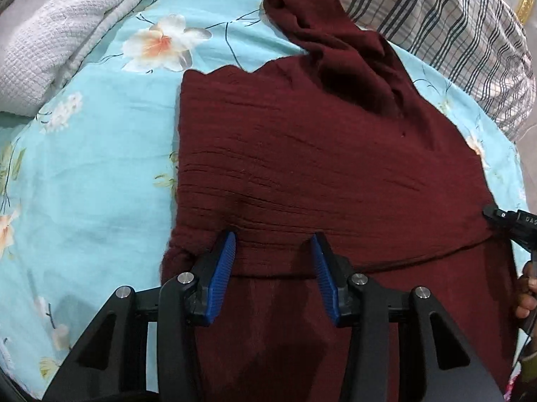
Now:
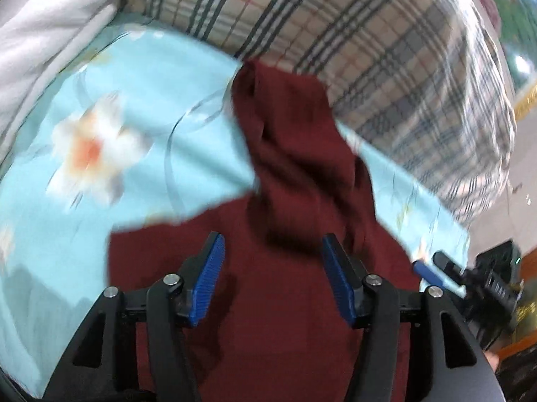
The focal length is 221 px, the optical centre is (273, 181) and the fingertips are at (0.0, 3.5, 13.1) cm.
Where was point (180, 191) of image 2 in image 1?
[242, 56]
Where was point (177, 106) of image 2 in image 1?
[225, 17]
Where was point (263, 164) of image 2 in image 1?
[304, 39]
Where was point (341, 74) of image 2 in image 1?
out of view
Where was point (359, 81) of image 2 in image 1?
out of view
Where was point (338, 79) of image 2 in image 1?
out of view
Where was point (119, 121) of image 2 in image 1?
[182, 25]
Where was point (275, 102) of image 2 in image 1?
[301, 4]
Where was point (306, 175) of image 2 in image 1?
[343, 42]
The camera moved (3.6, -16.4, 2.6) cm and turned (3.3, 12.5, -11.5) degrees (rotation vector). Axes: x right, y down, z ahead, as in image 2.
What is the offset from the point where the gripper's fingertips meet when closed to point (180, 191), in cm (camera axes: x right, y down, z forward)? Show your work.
Match in image 1: (242, 56)
Lens distortion: too large to triangulate
Estimated depth ≈ 21.7 cm
Right of the camera ≈ -9.7 cm
Down from the camera ≈ 1.0 cm
Offset = (right, down, depth) - fingertips = (-9.7, 1.0, 21.7) - (0.0, 3.5, 13.1) = (-9.7, -2.5, 8.6) cm
Between the fingers? no
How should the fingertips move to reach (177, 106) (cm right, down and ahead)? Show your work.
Match in image 1: (225, 17)
Lens distortion: too large to triangulate
Estimated depth ≈ 24.1 cm
Right of the camera ≈ -11.7 cm
Down from the camera ≈ -9.2 cm
Offset = (right, down, depth) - fingertips = (-11.7, -9.2, 24.1) - (0.0, 3.5, 13.1) = (-11.7, -12.7, 11.0) cm
Between the fingers? no
